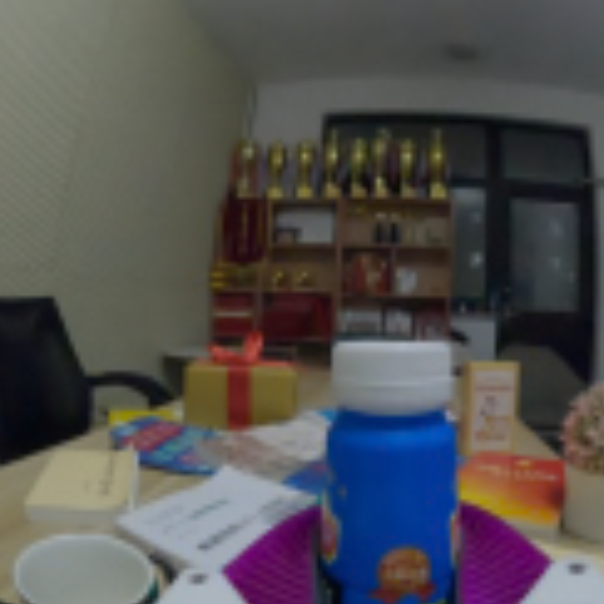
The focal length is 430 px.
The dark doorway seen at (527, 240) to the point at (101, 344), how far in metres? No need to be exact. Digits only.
3.3
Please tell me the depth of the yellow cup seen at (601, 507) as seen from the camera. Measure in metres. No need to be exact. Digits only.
0.3
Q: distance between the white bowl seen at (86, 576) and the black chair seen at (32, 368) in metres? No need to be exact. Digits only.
1.5
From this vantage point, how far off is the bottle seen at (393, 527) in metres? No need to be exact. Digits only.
0.1
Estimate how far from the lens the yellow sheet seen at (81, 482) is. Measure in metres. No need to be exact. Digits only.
0.4
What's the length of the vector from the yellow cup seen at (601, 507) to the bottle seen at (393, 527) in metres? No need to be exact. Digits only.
0.3
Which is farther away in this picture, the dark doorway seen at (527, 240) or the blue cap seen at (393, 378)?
dark doorway
